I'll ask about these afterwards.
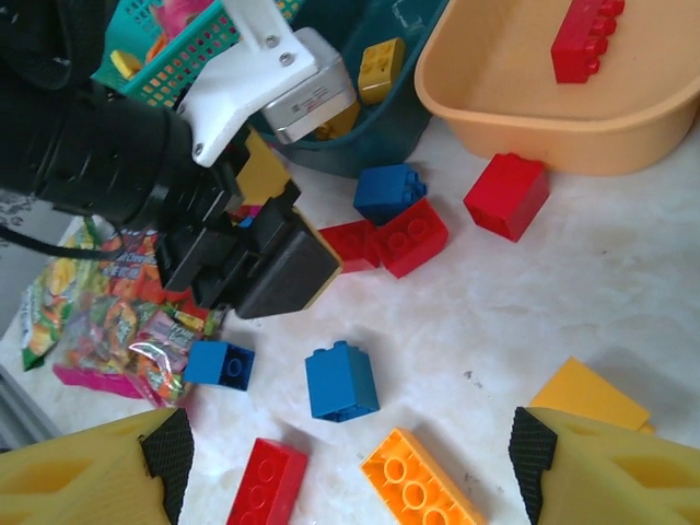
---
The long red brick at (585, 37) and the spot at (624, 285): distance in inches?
Roughly 6 inches

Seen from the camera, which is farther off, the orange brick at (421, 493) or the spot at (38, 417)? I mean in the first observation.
The spot at (38, 417)

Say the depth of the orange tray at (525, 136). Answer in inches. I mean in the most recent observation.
Roughly 9 inches

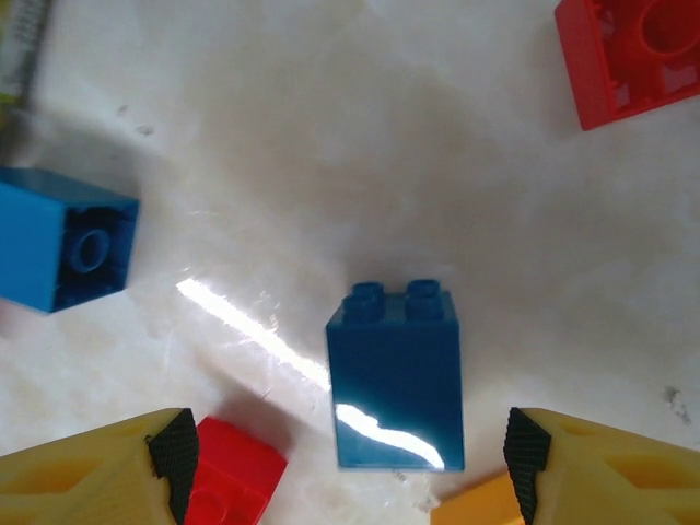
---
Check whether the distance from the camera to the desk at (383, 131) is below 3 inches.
No

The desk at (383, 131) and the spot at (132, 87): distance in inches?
Roughly 3 inches

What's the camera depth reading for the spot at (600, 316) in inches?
Roughly 5 inches

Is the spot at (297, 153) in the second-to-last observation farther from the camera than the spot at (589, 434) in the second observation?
Yes

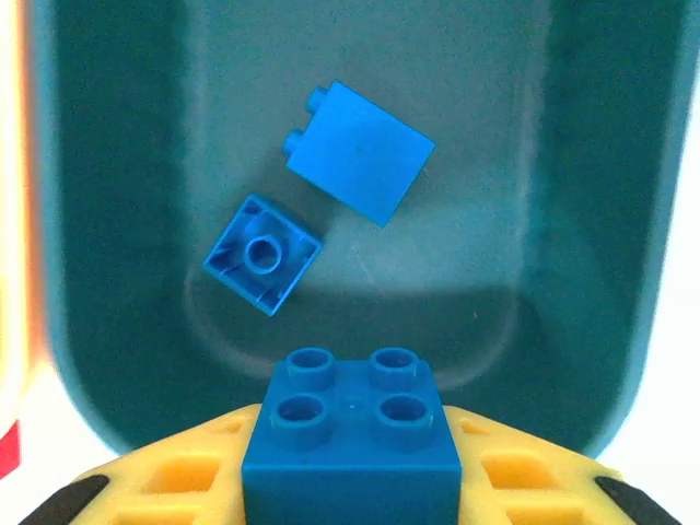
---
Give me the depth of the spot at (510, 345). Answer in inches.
Roughly 7 inches

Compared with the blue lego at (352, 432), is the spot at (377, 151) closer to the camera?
No

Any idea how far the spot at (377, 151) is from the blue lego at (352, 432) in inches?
Roughly 4 inches

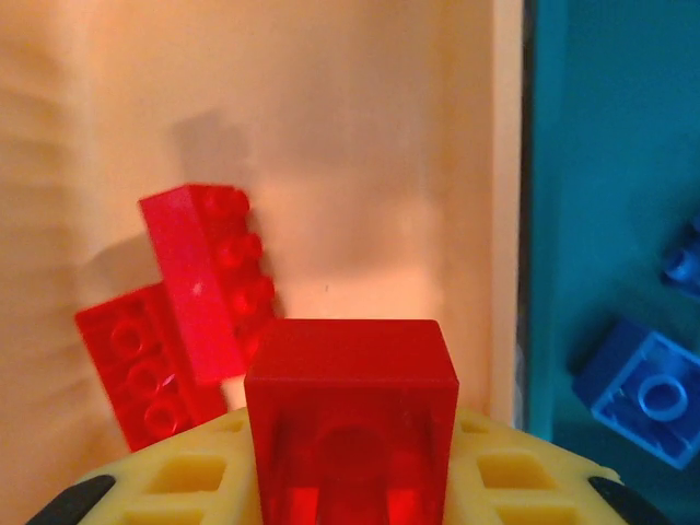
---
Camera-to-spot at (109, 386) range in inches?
Roughly 6 inches

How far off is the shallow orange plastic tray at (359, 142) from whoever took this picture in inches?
Roughly 6 inches

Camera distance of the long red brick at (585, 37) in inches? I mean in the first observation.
Roughly 10 inches

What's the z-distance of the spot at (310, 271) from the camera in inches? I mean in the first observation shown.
Roughly 9 inches

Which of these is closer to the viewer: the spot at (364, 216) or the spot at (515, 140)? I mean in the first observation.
The spot at (515, 140)

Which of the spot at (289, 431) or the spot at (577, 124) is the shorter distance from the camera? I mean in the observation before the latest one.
The spot at (289, 431)

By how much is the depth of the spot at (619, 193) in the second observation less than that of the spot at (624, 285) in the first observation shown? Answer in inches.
5 inches

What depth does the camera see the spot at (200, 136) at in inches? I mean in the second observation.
Roughly 5 inches

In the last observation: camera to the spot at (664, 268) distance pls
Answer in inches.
Roughly 6 inches

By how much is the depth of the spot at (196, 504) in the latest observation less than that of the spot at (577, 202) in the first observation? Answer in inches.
8 inches

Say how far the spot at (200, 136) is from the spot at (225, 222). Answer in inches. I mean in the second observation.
Roughly 1 inch

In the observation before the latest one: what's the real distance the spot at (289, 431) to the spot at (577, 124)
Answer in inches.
Roughly 5 inches

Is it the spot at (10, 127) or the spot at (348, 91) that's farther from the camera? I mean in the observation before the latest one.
The spot at (348, 91)

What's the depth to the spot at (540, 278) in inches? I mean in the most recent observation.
Roughly 6 inches

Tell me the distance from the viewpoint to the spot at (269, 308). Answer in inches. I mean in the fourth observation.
Roughly 6 inches

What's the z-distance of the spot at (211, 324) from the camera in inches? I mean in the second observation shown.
Roughly 6 inches

